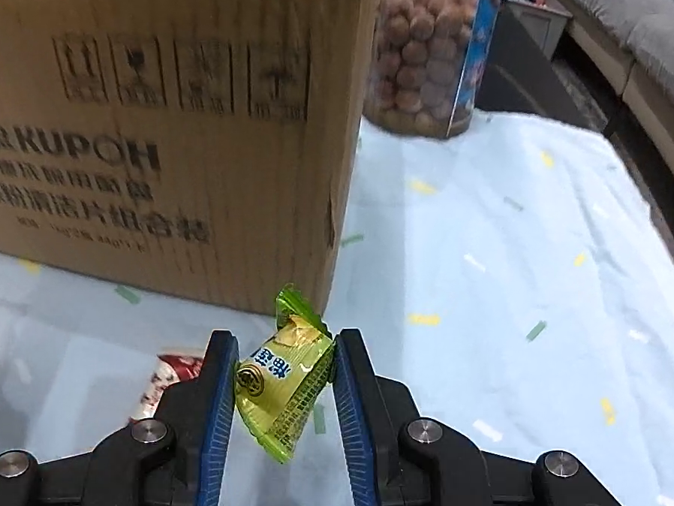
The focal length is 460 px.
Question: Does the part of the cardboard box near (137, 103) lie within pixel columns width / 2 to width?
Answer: No

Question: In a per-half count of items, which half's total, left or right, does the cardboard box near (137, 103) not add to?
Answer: Right

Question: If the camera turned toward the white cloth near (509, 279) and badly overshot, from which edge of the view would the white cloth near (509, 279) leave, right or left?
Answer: Left

